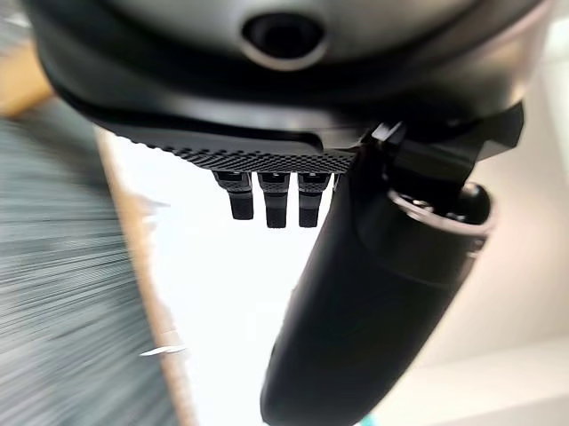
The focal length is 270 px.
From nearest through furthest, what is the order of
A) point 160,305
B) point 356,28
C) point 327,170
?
point 356,28, point 327,170, point 160,305

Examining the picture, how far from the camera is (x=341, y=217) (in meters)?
0.07

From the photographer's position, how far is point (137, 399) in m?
0.65

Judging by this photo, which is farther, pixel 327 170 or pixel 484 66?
pixel 327 170

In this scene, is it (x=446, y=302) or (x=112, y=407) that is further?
(x=112, y=407)

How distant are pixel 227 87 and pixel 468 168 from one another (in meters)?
0.05

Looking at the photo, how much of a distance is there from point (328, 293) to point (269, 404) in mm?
64

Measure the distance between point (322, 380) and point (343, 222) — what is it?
0.05m

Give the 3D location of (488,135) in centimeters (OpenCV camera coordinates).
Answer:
(4.2, -1.9, 5.9)

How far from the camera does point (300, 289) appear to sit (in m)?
0.08

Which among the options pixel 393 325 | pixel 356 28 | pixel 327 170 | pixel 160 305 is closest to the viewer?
pixel 356 28

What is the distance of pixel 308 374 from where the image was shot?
0.09 m

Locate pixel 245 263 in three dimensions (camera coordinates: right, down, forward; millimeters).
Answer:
(-107, 82, 556)

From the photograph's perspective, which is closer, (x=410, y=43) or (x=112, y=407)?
(x=410, y=43)

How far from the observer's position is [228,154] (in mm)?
73

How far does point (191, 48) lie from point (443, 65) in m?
0.04

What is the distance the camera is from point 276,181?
146 millimetres

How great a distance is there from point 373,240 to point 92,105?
6.6cm

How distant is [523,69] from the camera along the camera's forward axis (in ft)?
0.16

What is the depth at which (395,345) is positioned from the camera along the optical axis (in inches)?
2.71

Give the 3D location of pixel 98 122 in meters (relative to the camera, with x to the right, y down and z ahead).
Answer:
(-0.043, -0.022, 0.058)

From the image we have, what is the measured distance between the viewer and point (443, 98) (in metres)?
0.05

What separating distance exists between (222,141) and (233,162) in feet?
0.07
